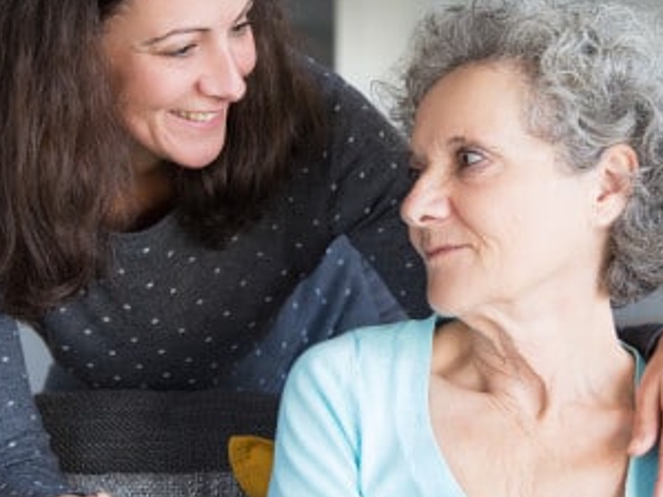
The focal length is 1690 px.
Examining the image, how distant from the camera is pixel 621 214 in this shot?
161 cm

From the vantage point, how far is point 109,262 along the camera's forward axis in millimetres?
1929

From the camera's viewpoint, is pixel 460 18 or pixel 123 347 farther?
pixel 123 347

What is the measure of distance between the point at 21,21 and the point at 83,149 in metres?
0.14

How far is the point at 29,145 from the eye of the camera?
176 cm

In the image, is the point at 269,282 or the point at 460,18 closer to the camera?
the point at 460,18

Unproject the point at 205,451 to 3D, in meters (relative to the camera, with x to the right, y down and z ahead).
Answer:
(-0.14, 0.23, 1.95)

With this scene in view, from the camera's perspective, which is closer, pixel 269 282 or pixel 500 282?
pixel 500 282

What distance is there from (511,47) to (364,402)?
367 mm

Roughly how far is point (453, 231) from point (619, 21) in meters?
0.27

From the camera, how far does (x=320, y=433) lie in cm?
162

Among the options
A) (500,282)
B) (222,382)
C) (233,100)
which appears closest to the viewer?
(500,282)

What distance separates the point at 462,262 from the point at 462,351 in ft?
0.58

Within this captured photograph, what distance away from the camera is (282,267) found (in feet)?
6.64

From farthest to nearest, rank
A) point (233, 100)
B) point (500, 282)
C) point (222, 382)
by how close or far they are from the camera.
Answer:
point (222, 382)
point (233, 100)
point (500, 282)

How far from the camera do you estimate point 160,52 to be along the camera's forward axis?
1.76 meters

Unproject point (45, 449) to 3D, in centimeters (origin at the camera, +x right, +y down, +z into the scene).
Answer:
(-31, 22, 185)

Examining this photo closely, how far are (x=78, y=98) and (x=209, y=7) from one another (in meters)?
0.16

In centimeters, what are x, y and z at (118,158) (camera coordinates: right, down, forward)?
(-22, -9, 180)

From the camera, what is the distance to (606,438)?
161cm

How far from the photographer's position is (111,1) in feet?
5.81

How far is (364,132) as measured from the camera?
197 cm

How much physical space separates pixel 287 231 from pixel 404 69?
33 cm
